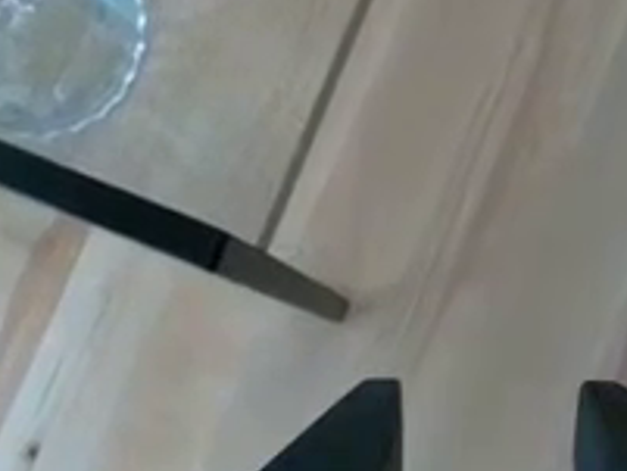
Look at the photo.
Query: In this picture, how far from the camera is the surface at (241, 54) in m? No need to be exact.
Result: 0.29 meters
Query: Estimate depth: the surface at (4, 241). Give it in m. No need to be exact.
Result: 0.46 meters
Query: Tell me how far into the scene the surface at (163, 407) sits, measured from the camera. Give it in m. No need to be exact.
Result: 0.44 meters
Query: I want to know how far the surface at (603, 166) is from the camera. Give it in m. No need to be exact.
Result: 0.41 meters
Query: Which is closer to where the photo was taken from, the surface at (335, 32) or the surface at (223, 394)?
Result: the surface at (335, 32)
